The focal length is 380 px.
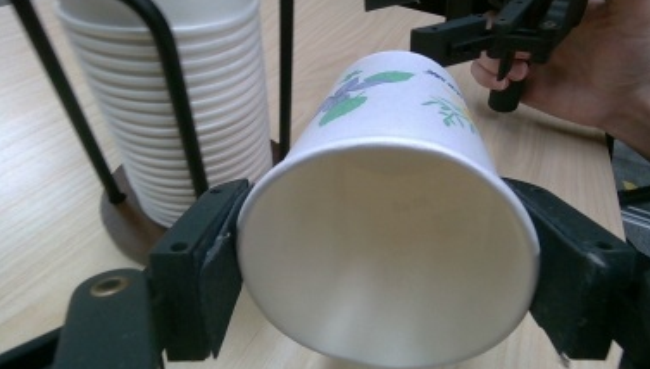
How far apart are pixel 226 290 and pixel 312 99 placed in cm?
25.1

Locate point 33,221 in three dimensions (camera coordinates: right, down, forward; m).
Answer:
(-0.153, 0.019, 0.200)

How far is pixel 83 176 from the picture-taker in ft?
0.746

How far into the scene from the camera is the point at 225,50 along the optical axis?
0.452 feet

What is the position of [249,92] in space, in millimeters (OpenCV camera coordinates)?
(-32, -39, 159)

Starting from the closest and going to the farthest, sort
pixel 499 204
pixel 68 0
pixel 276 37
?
pixel 499 204
pixel 68 0
pixel 276 37

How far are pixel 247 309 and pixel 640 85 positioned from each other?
0.294 metres

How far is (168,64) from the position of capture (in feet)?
0.384

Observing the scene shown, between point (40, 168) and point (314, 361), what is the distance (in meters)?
0.200

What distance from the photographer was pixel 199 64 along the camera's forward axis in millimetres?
133

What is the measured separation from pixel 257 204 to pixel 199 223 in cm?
1.2

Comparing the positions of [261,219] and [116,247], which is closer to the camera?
[261,219]

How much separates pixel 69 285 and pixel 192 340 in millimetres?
141

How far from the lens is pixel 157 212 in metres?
0.185

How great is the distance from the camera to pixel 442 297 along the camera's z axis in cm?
7.6

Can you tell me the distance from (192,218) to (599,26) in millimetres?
275

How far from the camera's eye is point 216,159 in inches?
6.41

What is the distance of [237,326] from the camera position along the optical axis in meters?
0.166

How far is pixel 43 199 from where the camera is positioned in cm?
21.2

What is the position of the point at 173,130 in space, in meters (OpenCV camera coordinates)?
(-0.059, -0.021, 0.147)

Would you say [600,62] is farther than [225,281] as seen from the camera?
Yes

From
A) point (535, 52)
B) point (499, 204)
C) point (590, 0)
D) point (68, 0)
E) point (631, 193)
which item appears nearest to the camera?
point (499, 204)

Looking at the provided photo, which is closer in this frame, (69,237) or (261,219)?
(261,219)
